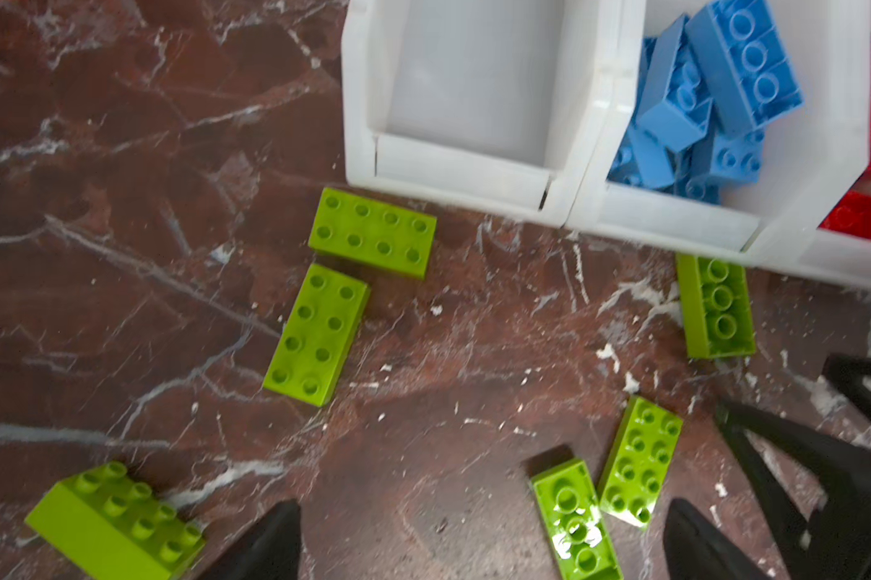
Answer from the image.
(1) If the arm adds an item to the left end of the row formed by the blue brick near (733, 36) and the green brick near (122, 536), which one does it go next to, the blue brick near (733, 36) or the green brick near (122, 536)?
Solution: the green brick
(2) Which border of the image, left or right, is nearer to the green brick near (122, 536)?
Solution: left
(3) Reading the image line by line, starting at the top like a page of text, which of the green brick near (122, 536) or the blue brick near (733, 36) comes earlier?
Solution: the blue brick
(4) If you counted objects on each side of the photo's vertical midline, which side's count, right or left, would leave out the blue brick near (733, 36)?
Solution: left
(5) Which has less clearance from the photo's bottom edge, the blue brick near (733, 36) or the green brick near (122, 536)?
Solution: the green brick
